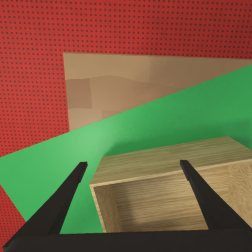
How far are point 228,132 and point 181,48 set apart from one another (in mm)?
741

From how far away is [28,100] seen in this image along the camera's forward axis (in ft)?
3.272

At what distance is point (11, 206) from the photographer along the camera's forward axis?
1.214 meters

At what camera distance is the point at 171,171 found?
207 millimetres

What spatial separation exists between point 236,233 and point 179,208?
298 millimetres

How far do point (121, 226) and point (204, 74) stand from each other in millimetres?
333

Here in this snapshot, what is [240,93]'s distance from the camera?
0.831ft

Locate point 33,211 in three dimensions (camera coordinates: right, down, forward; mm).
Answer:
(-189, 177, 344)

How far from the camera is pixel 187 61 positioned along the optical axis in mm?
248

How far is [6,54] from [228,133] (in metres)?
1.144

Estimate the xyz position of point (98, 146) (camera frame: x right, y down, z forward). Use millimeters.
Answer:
(-49, 38, 296)

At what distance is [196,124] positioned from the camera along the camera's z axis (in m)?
0.272

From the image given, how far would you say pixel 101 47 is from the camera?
88.8 centimetres

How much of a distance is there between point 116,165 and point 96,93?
0.402 ft

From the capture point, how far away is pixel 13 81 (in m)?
0.973

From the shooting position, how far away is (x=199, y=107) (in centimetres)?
26.4

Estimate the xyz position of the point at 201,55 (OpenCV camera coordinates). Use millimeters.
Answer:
(423, -390, 859)
